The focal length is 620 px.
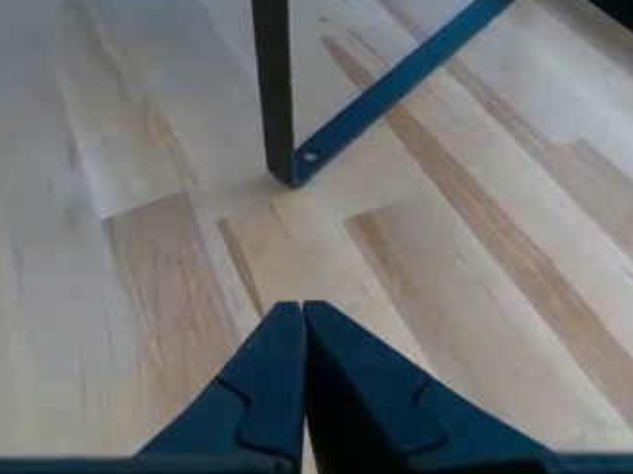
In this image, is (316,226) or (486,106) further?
(486,106)

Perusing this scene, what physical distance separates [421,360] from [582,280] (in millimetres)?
69

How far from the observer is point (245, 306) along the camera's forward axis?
231 mm

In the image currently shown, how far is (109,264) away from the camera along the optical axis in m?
0.242

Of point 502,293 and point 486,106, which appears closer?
point 502,293

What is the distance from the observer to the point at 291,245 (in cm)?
24.7

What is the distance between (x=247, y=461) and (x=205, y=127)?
26.6 centimetres

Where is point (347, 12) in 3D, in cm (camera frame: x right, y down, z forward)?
(1.6, -12.4, 34.1)

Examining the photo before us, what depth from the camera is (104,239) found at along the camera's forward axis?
249 millimetres

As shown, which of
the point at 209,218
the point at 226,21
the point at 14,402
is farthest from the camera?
the point at 226,21

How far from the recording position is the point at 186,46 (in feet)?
1.073

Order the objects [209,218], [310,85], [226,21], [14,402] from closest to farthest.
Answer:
[14,402]
[209,218]
[310,85]
[226,21]

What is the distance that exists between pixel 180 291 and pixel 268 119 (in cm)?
7.4

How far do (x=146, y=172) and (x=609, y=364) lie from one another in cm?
19.4

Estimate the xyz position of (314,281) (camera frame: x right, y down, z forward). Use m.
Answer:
(-0.001, 0.017, 0.237)

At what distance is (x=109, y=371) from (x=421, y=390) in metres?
0.168

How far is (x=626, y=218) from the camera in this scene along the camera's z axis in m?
0.254

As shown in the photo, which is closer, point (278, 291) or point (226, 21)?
point (278, 291)

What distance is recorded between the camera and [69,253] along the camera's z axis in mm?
245

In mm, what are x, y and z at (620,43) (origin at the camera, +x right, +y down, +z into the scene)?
(149, -96, 319)

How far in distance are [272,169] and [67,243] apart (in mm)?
91

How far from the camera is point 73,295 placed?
0.233 meters

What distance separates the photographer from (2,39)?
33.6 centimetres
